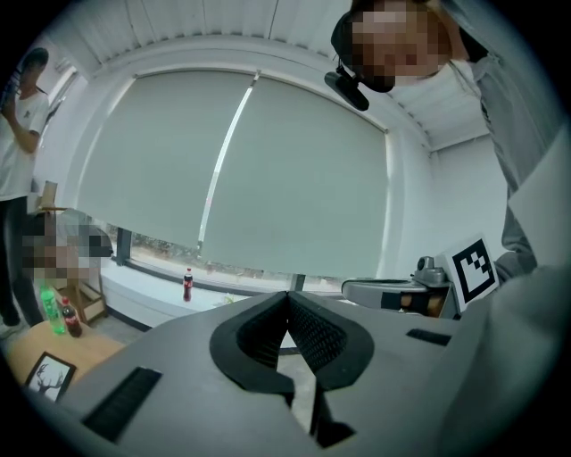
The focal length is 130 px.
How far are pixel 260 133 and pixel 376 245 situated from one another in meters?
1.68

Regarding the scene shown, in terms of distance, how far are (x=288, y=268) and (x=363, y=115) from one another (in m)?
2.09

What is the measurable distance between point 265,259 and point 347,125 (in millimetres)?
1720

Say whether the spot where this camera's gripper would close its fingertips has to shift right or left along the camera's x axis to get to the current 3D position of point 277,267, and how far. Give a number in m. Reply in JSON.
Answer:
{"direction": "left", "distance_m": 0.069}

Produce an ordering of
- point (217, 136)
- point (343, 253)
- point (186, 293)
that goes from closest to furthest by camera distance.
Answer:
1. point (186, 293)
2. point (217, 136)
3. point (343, 253)

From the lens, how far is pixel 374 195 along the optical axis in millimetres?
1355

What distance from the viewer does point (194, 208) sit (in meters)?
0.93

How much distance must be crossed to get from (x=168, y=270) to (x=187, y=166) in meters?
0.94

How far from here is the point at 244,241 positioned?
101.8 cm

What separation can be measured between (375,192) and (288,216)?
1.09m

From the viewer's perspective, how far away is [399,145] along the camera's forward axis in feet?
4.29

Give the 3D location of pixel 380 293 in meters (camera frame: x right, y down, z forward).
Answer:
(0.109, 0.076, 0.125)

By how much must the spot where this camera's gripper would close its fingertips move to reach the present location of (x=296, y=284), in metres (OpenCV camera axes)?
(0.105, 0.476, 1.071)

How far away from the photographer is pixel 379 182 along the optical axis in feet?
4.54

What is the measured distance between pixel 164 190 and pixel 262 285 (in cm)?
119.5

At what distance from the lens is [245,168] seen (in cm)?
101.7

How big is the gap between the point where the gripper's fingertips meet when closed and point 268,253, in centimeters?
97.7

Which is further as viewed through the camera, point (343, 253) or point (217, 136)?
point (343, 253)

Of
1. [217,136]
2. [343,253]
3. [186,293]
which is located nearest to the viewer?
[186,293]

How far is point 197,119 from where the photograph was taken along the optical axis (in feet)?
2.95

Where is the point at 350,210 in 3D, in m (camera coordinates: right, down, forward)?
(0.657, -0.167, 1.263)

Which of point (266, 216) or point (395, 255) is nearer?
point (266, 216)

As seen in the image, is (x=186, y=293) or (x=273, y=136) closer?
(x=186, y=293)

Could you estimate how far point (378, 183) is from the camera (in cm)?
137.7

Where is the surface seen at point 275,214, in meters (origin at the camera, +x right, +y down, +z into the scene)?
(-0.074, -0.099, 1.078)

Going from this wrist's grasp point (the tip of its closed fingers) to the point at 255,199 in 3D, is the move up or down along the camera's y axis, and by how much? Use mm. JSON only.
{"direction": "up", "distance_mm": 270}

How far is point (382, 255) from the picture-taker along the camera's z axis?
4.650 ft
